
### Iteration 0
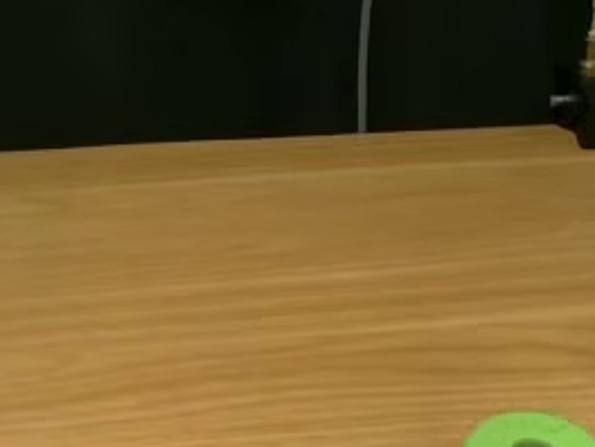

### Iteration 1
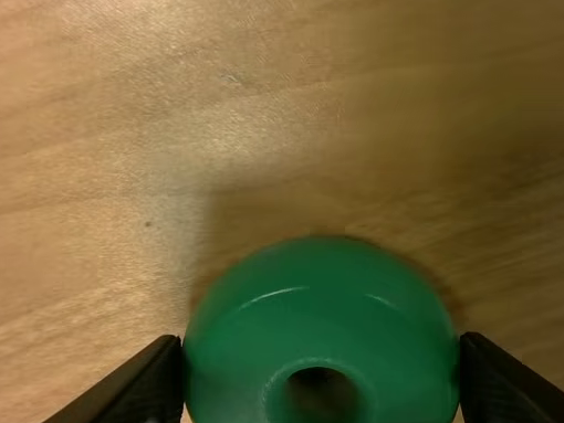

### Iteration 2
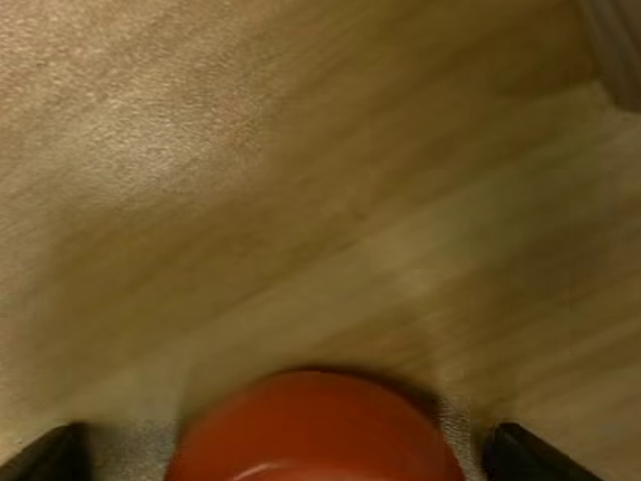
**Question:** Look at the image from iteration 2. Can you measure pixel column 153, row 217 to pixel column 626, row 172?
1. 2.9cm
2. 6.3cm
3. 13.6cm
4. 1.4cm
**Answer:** 2

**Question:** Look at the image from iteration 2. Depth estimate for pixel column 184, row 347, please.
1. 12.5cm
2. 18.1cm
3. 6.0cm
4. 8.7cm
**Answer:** 4

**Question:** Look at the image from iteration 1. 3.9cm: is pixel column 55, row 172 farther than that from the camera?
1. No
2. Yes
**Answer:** 2

